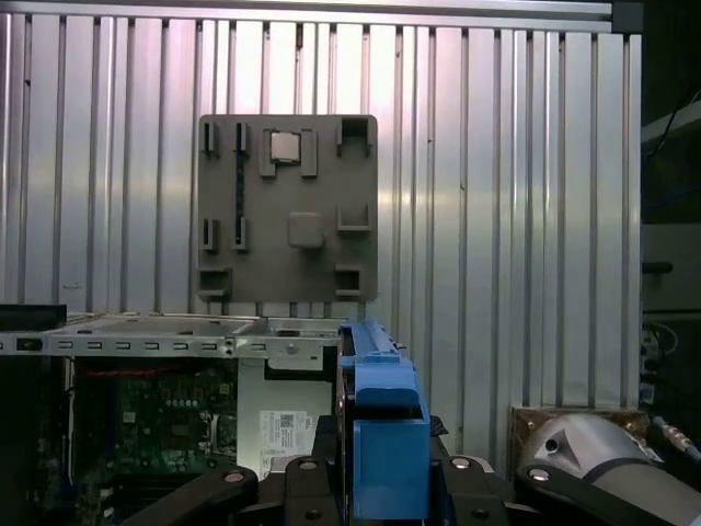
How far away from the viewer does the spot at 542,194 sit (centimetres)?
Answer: 52.1 cm
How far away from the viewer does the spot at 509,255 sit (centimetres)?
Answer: 51.8 cm
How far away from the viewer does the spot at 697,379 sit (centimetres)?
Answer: 133.0 cm
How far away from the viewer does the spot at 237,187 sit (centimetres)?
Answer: 48.4 cm
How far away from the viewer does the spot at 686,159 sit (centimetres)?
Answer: 136.7 cm
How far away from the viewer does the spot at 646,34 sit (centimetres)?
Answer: 139.3 cm
